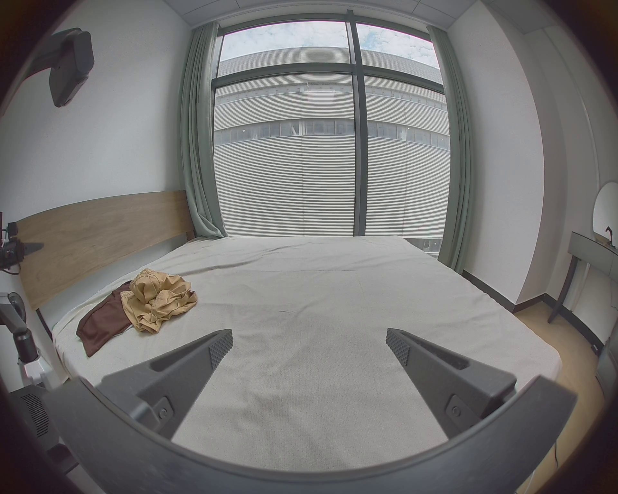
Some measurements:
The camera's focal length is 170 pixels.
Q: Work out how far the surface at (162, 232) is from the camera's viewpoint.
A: 1067 millimeters
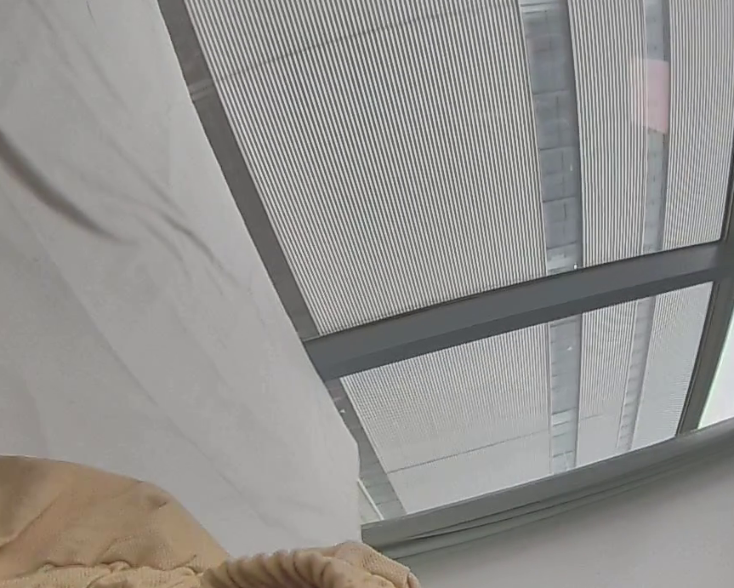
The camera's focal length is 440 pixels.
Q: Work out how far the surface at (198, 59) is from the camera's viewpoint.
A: 1044 millimeters
